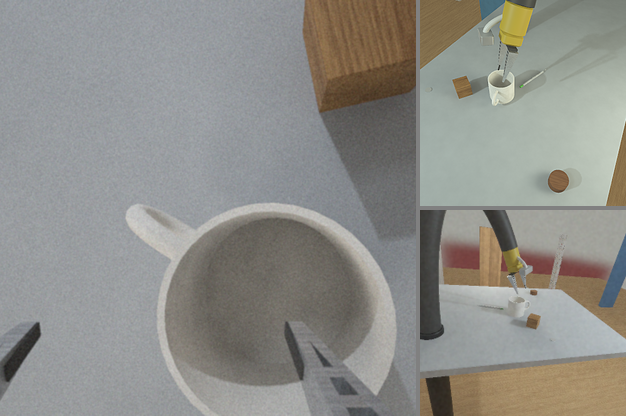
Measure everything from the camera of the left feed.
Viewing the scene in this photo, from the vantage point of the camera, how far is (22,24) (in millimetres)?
251

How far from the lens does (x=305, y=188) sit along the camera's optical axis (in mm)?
207

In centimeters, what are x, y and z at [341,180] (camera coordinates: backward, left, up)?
(-20.4, -7.2, 1.5)

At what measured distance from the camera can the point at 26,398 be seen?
0.235 metres

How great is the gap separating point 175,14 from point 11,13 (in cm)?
11.5

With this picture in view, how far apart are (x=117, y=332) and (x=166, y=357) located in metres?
0.095

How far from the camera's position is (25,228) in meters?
0.242

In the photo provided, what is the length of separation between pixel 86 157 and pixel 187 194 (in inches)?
2.76

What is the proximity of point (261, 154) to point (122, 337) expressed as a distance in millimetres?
135

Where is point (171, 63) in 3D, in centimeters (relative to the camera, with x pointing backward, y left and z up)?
(-22.8, 2.2, 8.8)

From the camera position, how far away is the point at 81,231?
233mm

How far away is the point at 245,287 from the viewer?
20.7 centimetres

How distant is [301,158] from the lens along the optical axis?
0.208 metres

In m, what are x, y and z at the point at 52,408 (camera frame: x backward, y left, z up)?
(-0.231, 0.095, -0.122)

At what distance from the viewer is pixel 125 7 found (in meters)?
0.236

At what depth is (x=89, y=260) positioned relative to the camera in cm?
23.1
